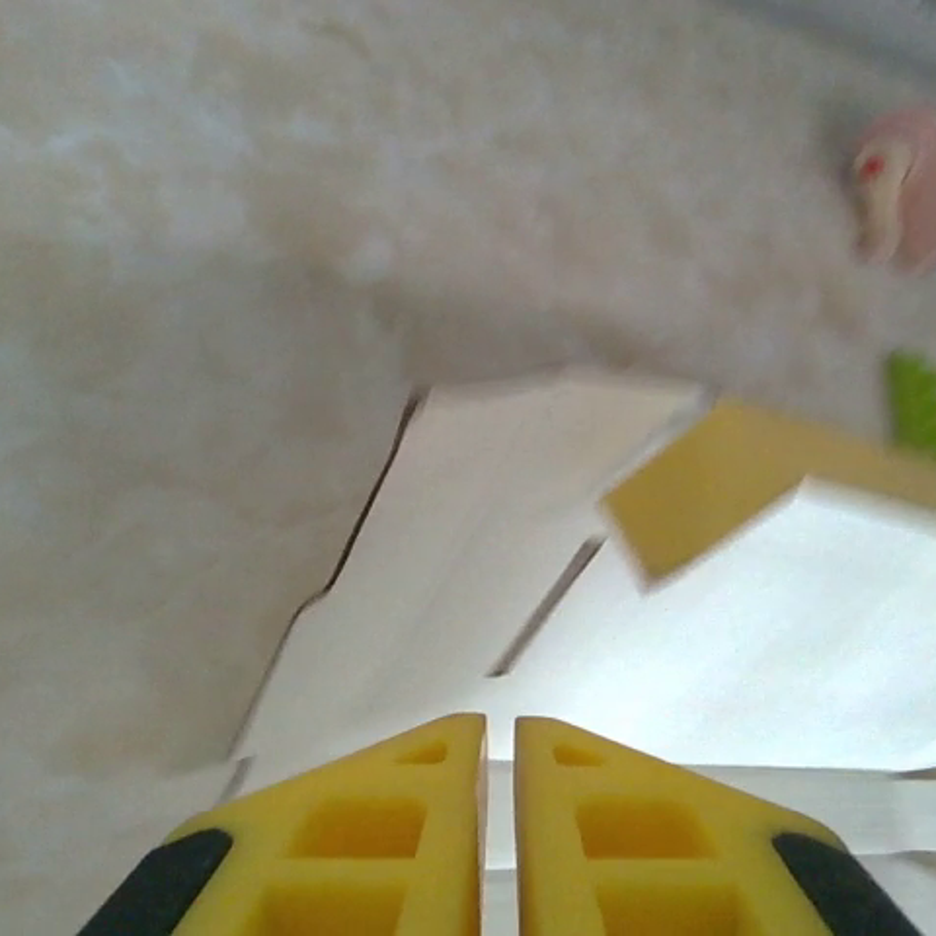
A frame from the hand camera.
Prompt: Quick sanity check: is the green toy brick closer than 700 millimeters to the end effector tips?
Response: Yes.

